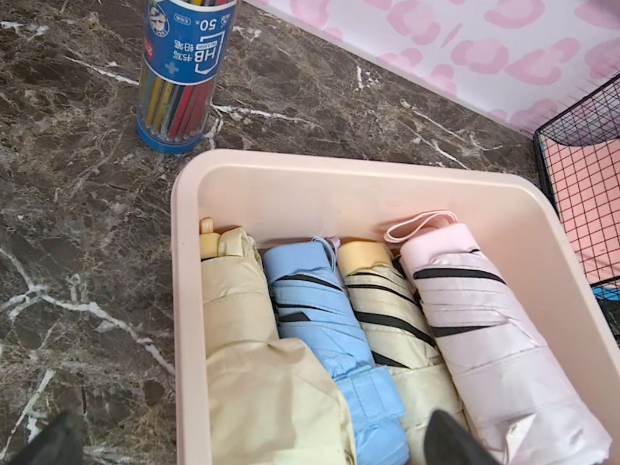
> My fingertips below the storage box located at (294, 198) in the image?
yes
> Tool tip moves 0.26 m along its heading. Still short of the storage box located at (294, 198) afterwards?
no
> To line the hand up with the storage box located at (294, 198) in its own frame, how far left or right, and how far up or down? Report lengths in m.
right by 0.030 m; down by 0.035 m
